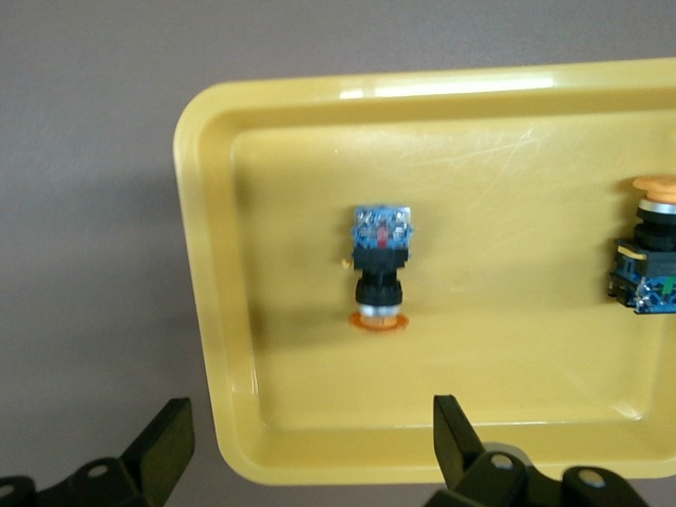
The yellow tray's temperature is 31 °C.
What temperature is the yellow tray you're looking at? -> The yellow tray is at 31 °C.
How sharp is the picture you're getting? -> Slightly soft and grainy
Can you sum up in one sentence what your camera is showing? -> A yellow tray on a grey surface holds two push-button switch assemblies with orange caps, with black gripper fingers at the bottom of the view.
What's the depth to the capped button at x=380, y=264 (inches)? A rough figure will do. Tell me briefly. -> 9 inches.
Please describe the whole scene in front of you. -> A shallow yellow tray with rounded corners sits on a plain grey surface and runs off the right side of the view. Inside it are two switch-like parts with orange caps, black bodies and blue ends, one near the middle and one cut off at the right edge. Two black gripper fingers reach in from the bottom.
